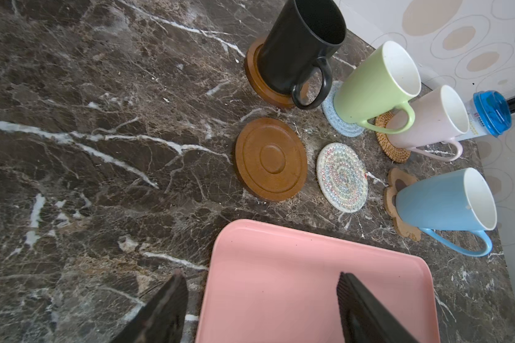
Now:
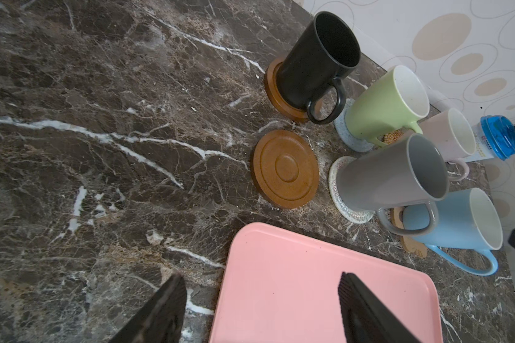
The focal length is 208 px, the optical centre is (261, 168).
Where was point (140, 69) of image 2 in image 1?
[101, 57]
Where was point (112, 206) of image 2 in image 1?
[76, 214]
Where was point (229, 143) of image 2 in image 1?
[208, 136]
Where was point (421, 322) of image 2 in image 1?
[416, 306]
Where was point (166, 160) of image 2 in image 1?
[136, 158]
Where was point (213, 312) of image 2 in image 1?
[197, 318]
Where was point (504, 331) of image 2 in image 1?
[496, 305]
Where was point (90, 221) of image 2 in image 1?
[52, 232]
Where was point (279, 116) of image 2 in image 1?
[262, 103]
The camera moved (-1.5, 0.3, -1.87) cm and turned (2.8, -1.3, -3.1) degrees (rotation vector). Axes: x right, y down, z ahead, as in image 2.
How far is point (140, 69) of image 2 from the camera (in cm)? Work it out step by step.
Same point in image 1: (101, 57)
Lens distortion: small, but non-square pixels can throw off triangulation
Estimated depth ≈ 25.3 cm
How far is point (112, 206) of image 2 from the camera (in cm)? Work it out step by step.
Same point in image 1: (76, 214)
Lens distortion: small
Without the rotation = (76, 214) rotated by (-2.8, 1.3, 3.1) degrees = (80, 214)
Parallax in x = 80 - 112 = -32 px
Pixels from centre = 80 - 261 = -181 px
Depth = (focal length × move right - pixels from centre × move ahead) / parallax = (208 × (-1.5) - (-181) × (-1.87)) / (-32) = (-312 - 338.47) / (-32) = -650.47 / (-32) = 20.3 cm
